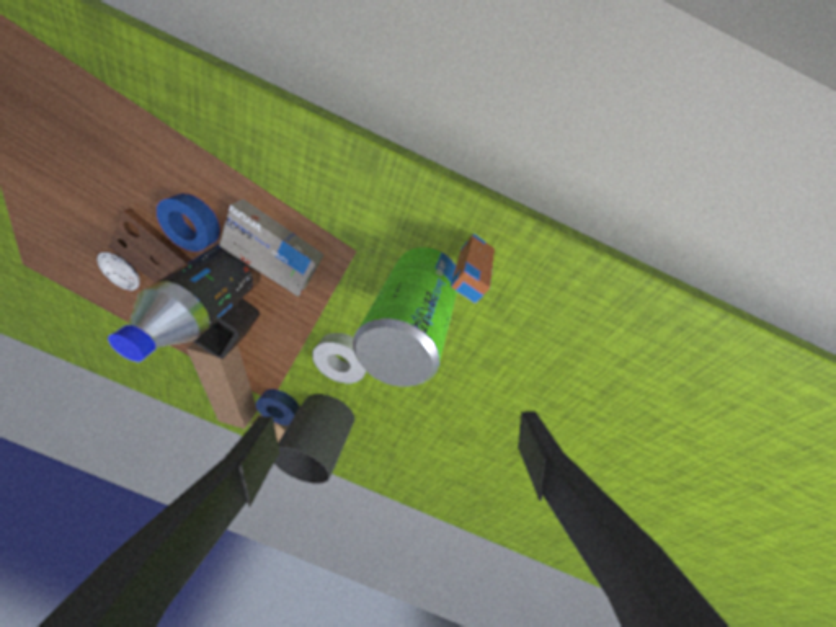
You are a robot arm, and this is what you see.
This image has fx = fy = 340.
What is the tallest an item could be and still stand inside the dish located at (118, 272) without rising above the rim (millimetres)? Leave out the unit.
7
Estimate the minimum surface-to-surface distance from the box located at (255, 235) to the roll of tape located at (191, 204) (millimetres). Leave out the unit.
14
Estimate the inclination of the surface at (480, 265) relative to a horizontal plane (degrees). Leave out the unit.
90
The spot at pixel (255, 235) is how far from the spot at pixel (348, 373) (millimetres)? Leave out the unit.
195
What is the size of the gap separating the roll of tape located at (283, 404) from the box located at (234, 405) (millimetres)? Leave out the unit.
18
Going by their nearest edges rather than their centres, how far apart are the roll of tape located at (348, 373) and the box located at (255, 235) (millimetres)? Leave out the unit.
69
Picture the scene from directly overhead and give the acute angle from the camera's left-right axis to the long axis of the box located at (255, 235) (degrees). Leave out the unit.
34
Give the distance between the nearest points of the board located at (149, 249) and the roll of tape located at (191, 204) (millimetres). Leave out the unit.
28
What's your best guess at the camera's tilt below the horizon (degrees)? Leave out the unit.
51
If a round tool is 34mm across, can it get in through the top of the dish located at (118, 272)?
yes
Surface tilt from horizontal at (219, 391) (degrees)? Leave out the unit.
0
